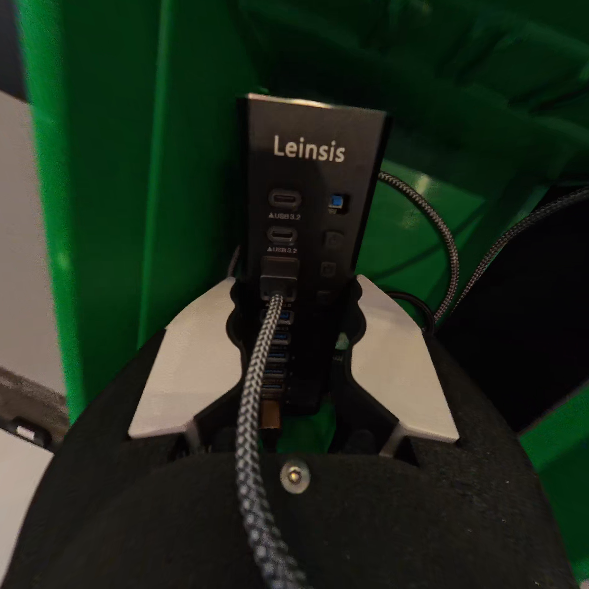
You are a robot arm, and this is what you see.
distance from camera to the green bin at (125,188)? [millimeters] No need to be exact.
71 mm

Between the spot at pixel (50,227) and the black multi-port hub at (310,195), which is nearer the lens?
The spot at pixel (50,227)

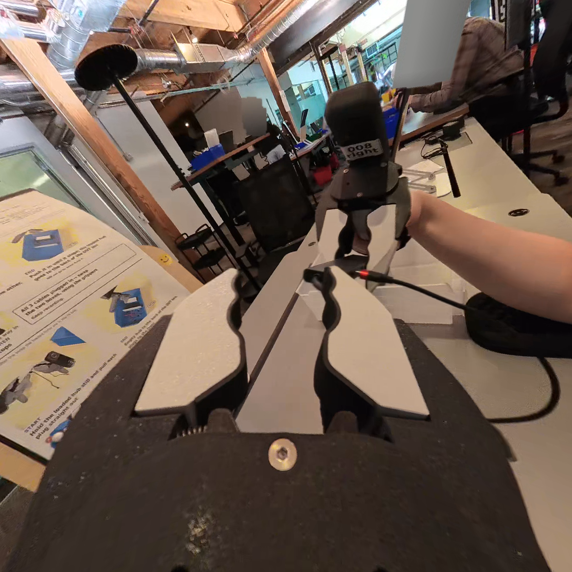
distance from camera to the spot at pixel (82,130)? [millimeters] No need to be exact.
2311 mm

Between the spot at pixel (532,207) and the red-banded plug at (363,274), which is nearer the lens?
The red-banded plug at (363,274)

